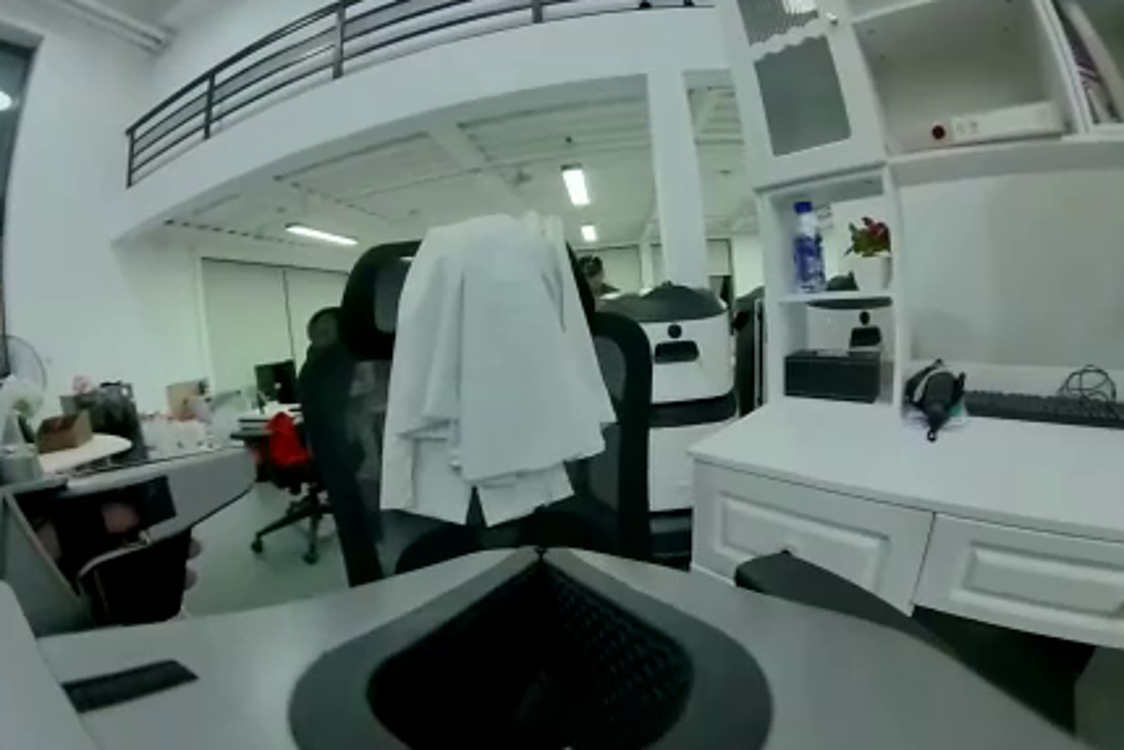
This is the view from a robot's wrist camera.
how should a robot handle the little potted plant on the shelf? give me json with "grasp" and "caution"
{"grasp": "hold the pot gently around its sides", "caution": "keep it upright and avoid squeezing the leaves or flowers"}
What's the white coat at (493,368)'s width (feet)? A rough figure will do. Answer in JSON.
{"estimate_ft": 1}
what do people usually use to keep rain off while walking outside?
an umbrella
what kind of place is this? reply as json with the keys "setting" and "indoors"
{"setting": "office or workspace", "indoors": true}
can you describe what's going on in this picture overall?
it's a bright, white-walled room with desks, office chairs and an upper level behind a dark railing. a white garment is draped over a black chair in the middle, with a white and black machine behind it. on the right there's a white desk unit with shelves holding a bottle, a potted plant and a few other things.
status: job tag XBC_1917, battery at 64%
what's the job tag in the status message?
XBC_1917
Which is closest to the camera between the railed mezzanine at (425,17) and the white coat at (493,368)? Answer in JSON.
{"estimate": "white coat"}
